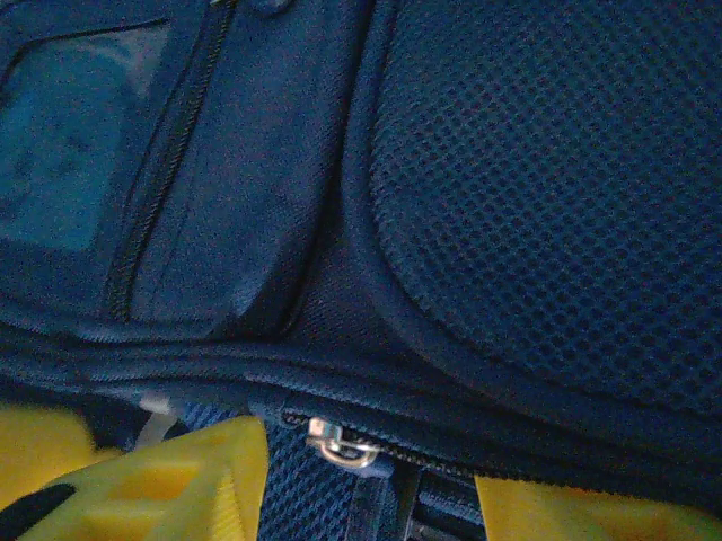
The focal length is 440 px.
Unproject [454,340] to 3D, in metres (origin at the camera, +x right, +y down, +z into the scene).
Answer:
(0.017, 0.012, 0.081)

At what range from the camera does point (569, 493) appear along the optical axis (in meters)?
0.059

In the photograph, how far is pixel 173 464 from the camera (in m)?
0.071

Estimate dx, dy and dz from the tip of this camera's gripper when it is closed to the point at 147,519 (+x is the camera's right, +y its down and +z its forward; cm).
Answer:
(-3.0, -0.2, -3.5)

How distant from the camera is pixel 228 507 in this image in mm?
70

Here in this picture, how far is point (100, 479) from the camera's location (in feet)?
0.216

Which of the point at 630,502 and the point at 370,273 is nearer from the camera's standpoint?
the point at 630,502

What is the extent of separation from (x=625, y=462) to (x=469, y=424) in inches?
0.93

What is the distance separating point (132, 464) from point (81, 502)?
0.034ft

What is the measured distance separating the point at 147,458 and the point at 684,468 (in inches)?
3.21

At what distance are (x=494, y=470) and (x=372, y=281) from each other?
4.2 cm

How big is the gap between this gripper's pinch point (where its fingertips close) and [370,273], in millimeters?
35

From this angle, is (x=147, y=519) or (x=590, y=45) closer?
(x=147, y=519)

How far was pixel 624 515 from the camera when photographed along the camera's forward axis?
0.189 feet

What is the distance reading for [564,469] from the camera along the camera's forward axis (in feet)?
0.223

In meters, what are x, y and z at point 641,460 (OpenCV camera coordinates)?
(0.041, 0.027, 0.064)

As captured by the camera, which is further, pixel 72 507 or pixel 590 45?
pixel 590 45

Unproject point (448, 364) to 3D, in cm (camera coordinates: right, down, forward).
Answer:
(1.5, 1.6, 7.8)

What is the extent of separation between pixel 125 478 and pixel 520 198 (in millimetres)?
84

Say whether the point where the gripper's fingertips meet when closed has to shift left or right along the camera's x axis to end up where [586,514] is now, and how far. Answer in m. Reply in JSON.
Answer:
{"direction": "right", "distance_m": 0.027}

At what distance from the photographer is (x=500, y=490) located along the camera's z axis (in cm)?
7.3

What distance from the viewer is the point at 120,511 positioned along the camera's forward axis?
58mm

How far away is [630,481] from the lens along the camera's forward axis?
0.063 meters
